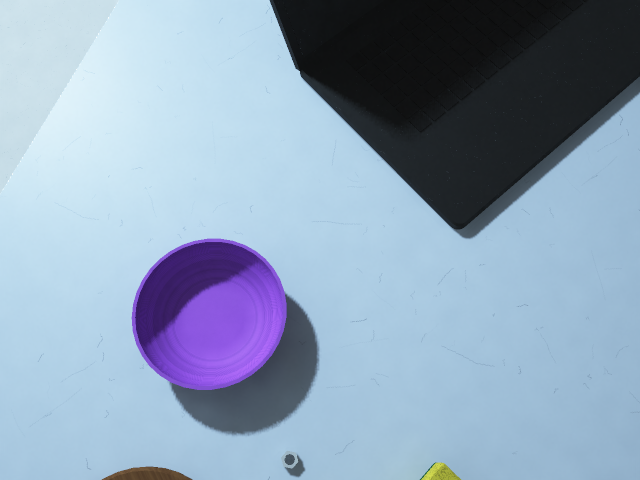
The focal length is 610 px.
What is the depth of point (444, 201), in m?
0.577
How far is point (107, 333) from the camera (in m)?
0.545
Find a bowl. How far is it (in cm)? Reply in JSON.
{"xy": [209, 314], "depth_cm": 54.7}
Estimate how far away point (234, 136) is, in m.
0.614
